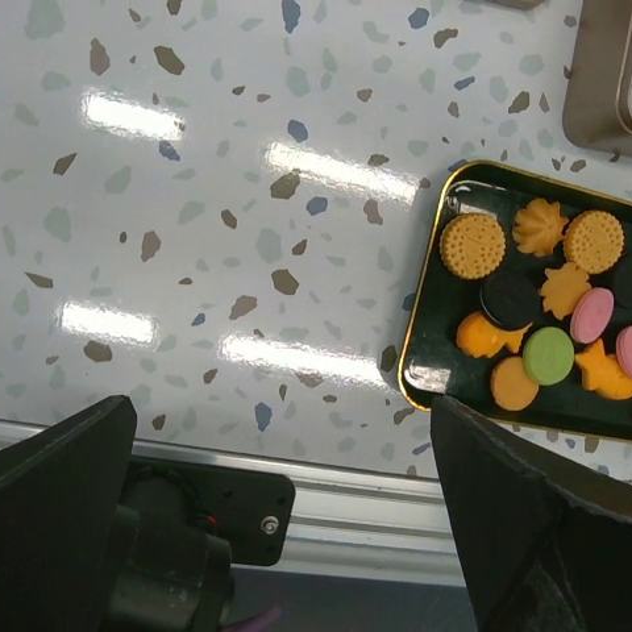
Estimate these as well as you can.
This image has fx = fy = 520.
How much jaw opening does the dark round at pixel (508, 295) require? A rough figure will do. Answer: Around 4 cm across.
How much distance separates the camera from the dark round at pixel (508, 295)? A rough figure will do. Answer: Maybe 37 cm.
